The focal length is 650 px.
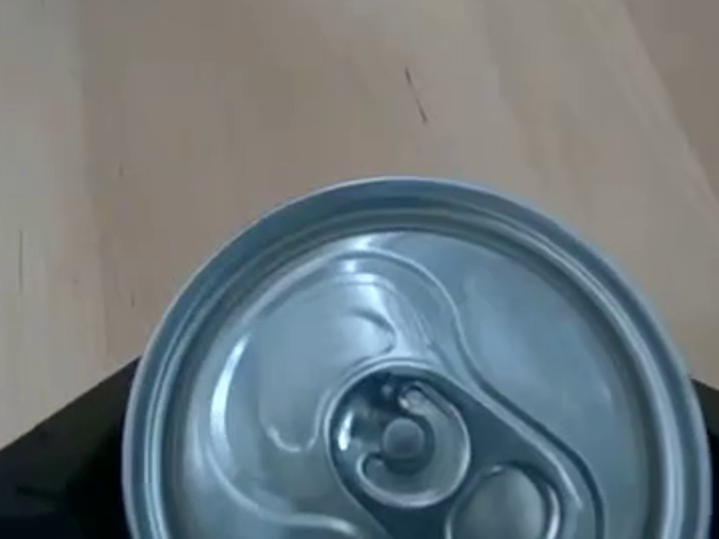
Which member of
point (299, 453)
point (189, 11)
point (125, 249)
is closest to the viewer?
point (299, 453)

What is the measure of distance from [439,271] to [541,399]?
0.062 ft

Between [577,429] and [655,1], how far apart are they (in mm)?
195

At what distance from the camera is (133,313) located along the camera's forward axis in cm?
20.2

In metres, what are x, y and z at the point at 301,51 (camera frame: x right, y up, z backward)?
(-0.021, 0.077, -0.228)

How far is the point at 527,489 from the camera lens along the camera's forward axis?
0.235ft

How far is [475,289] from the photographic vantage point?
0.260 ft

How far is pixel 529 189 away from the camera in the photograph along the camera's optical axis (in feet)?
0.66

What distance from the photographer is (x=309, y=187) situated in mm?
210

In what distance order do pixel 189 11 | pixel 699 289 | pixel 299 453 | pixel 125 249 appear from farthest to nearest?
pixel 189 11, pixel 125 249, pixel 699 289, pixel 299 453

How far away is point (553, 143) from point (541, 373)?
146 millimetres

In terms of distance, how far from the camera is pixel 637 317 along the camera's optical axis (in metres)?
0.08

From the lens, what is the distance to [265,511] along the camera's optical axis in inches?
2.81

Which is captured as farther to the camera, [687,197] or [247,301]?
[687,197]

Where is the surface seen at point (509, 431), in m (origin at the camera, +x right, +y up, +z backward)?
(0.017, -0.018, -0.073)

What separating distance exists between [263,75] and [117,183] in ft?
0.21

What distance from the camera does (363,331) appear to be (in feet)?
0.25

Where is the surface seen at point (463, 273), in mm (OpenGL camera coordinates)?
(12, 0, -80)

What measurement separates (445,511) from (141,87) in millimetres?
204

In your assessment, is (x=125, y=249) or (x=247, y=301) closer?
(x=247, y=301)

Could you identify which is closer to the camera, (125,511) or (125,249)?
(125,511)

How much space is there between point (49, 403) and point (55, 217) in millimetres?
64

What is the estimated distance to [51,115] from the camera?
231mm
